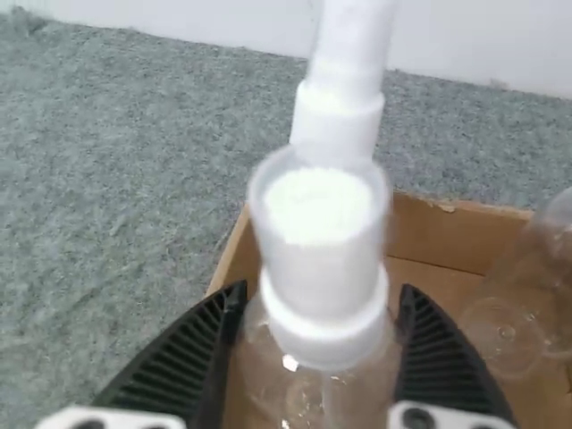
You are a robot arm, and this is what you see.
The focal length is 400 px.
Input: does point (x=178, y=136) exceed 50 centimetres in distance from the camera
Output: No.
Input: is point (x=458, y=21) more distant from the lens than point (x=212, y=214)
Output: Yes.
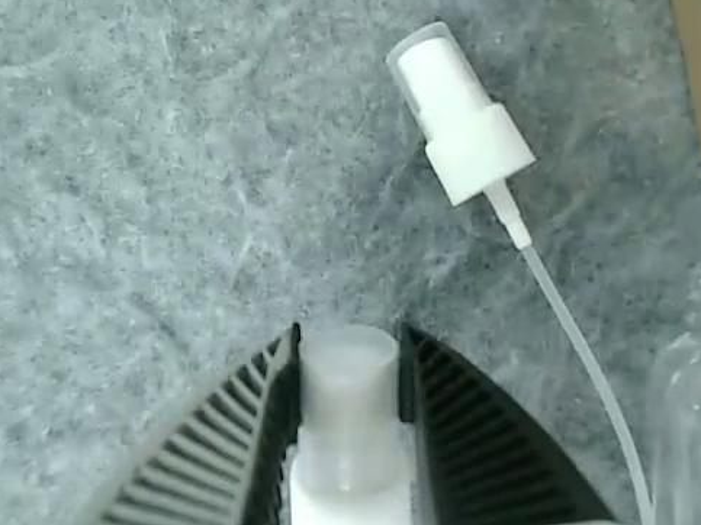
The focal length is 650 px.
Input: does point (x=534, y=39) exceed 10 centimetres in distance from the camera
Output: Yes.
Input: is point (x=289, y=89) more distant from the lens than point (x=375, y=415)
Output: Yes.
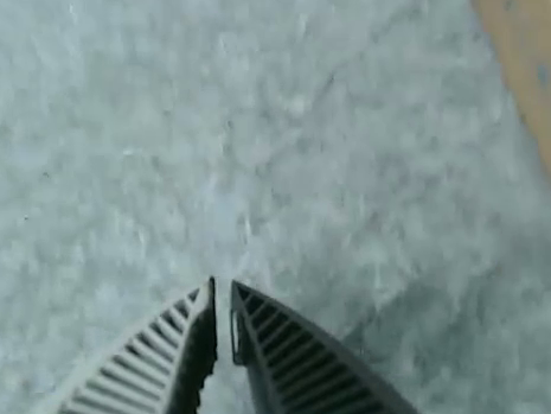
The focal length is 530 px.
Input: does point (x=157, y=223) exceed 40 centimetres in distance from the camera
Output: No.
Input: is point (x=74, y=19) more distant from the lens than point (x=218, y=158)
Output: Yes.
